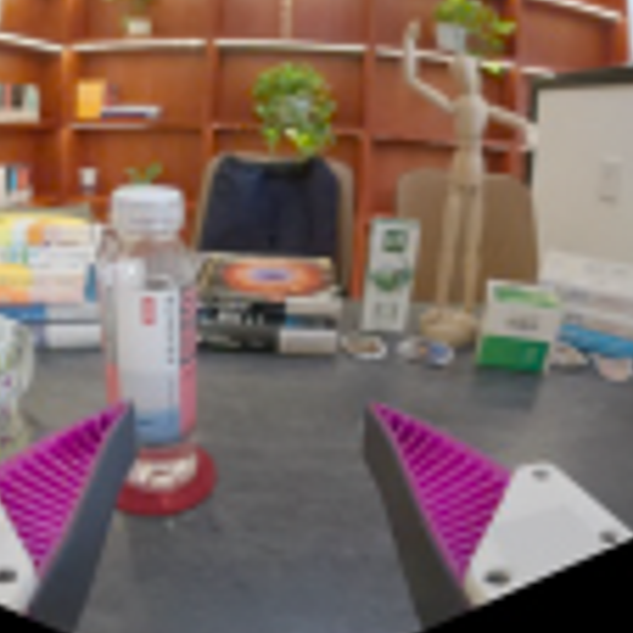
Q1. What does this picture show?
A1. A gripper with magenta-ribbed fingers reaches over a dark table holding a clear bottle, books, small boxes and a wooden mannequin figure.

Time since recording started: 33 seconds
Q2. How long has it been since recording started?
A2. 33 seconds

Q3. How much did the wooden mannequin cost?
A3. Can't tell from the photo.

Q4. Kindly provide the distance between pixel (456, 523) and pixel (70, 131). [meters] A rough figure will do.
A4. 2.8

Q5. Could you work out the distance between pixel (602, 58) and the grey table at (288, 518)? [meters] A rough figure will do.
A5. 3.0

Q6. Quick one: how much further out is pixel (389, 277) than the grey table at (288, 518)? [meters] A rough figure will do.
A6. 0.3

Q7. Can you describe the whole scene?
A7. Two gripper fingers with magenta ribs extend over a dark grey tabletop, with a white-capped clear bottle standing near the left one. Farther back are stacks of books, small boxes and a posed wooden mannequin. Behind the table are chairs, one with a dark cloth over it, and reddish-brown wooden shelves with green plants.

